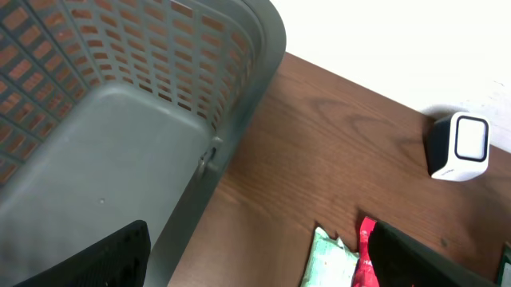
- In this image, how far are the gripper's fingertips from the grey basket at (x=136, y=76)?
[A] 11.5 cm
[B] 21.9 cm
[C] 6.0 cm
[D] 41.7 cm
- D
